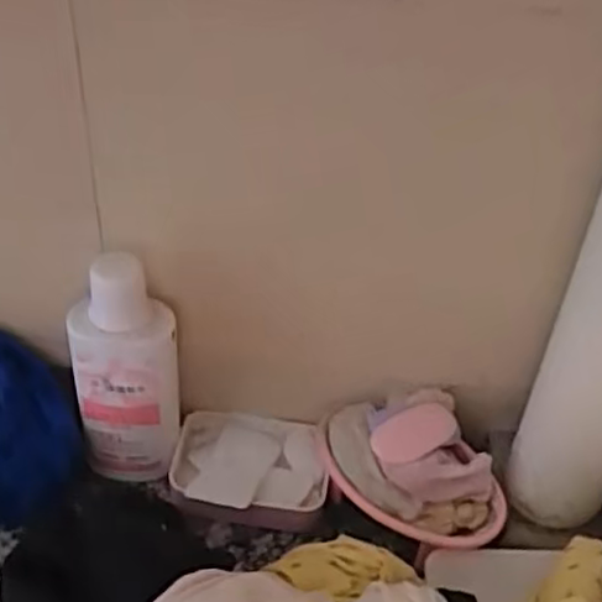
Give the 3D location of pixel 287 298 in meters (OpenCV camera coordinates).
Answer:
(-0.011, -0.002, 0.698)

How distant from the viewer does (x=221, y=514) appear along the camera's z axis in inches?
26.03

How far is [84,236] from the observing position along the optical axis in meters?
0.64

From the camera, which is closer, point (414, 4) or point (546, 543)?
point (414, 4)

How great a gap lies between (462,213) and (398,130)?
0.13 meters

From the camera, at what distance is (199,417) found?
714 millimetres

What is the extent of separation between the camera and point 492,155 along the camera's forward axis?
62.7 centimetres

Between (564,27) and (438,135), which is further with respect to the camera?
(438,135)

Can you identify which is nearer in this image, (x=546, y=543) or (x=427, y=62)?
(x=427, y=62)

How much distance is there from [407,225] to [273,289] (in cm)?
11.8

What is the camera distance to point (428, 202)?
660 mm

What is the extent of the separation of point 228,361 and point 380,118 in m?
0.27

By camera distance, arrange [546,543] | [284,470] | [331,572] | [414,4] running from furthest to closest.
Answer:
[284,470]
[546,543]
[331,572]
[414,4]

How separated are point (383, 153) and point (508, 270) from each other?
19.2cm

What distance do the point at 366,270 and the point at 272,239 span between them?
9.5 centimetres

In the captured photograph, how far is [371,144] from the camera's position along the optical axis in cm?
57.7

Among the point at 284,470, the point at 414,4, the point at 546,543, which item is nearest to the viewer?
the point at 414,4

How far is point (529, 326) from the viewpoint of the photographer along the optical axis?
2.503 ft

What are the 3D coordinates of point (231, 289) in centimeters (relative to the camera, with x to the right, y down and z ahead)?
(-5.6, -0.9, 68.1)

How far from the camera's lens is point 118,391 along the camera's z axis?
629 millimetres

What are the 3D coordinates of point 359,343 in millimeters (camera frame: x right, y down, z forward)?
(51, 37, 750)

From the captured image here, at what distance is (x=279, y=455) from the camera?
707mm

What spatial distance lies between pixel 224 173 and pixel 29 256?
0.644 feet
